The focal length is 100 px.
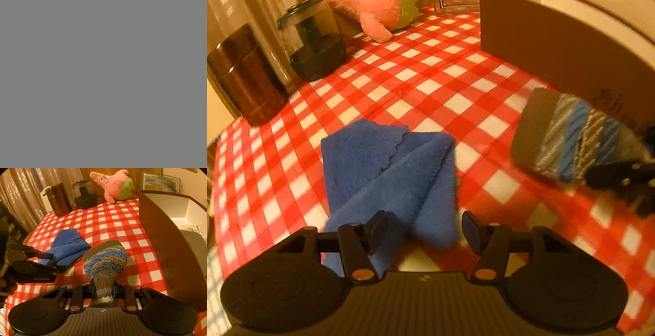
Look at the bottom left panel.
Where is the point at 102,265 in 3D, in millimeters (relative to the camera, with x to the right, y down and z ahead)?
(-1, 10, 124)

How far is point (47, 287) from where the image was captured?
22.9 centimetres

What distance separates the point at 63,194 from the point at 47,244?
292 millimetres

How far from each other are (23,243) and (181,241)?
2.180 meters

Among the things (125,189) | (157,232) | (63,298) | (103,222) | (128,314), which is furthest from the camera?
(125,189)

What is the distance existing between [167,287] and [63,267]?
241 mm

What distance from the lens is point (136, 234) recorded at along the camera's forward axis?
28.5 centimetres

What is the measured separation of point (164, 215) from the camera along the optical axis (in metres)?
0.142

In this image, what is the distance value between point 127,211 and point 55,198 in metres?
0.382

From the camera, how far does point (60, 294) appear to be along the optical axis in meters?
0.072

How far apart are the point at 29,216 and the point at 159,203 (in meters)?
1.988

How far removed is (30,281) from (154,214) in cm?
28.2

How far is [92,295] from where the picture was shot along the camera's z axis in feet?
0.301

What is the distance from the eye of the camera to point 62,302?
2.78 inches

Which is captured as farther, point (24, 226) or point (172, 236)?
point (24, 226)

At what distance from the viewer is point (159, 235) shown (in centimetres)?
18.4

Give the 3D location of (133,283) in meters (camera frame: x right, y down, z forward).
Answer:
(0.065, 0.057, 0.196)

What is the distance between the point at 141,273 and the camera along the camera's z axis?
0.206 m

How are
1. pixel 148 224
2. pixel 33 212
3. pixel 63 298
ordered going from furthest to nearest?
pixel 33 212
pixel 148 224
pixel 63 298

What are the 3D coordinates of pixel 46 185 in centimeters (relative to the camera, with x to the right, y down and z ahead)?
(-84.2, -107.7, 94.4)

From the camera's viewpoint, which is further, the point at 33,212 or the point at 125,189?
the point at 33,212

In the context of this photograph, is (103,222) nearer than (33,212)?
Yes

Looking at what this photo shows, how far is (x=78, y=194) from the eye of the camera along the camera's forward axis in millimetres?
417
